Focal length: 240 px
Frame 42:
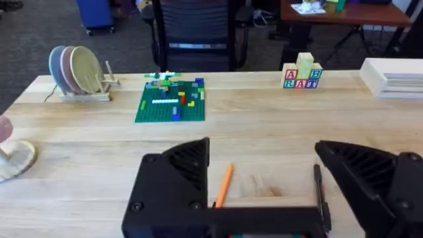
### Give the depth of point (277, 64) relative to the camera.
95.7 inches

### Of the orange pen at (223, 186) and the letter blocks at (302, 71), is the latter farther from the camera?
yes

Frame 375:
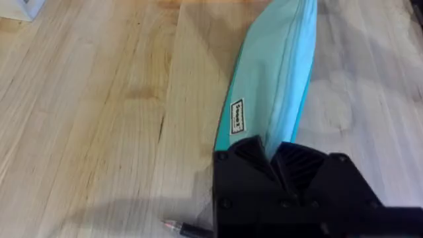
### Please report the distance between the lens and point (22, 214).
8.5 inches

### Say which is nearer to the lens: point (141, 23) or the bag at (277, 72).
the bag at (277, 72)

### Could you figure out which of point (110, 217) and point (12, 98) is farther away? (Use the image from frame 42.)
point (12, 98)

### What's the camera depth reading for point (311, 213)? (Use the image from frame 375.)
3.8 inches

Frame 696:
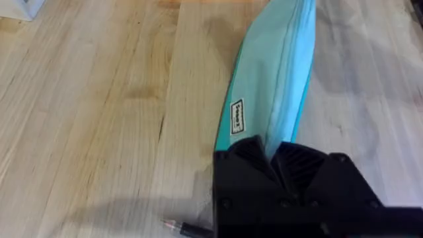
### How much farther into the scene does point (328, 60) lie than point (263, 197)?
8.9 inches

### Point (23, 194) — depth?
8.8 inches

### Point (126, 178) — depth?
9.4 inches

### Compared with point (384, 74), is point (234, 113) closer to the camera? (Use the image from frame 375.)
yes

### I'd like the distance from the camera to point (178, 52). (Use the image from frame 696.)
12.2 inches

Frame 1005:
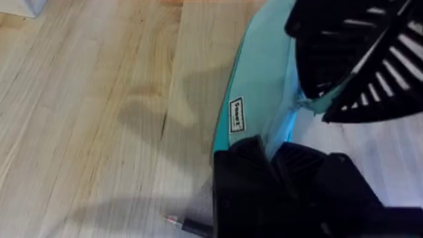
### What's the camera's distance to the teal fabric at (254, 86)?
7.8 inches

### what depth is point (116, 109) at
10.5 inches

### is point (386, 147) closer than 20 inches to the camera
yes

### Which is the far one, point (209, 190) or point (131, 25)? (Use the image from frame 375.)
point (131, 25)

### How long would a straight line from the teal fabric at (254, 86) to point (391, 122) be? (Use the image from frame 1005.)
8.6 inches

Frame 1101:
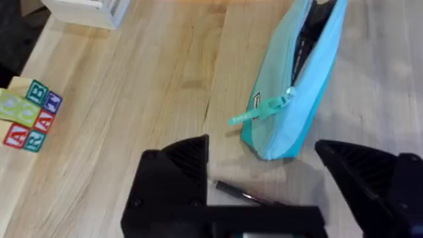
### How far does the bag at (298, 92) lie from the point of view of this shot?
9.8 inches

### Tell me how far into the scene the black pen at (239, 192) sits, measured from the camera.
11.7 inches

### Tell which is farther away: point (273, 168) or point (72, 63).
point (72, 63)

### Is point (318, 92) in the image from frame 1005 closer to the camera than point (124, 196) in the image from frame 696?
yes

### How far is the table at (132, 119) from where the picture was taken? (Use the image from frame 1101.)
13.8 inches

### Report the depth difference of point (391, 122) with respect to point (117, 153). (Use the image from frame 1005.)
2.1 inches

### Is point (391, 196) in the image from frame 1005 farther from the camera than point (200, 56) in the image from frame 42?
no

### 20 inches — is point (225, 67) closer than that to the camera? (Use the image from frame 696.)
yes

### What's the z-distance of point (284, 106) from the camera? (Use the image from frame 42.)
23.2 inches

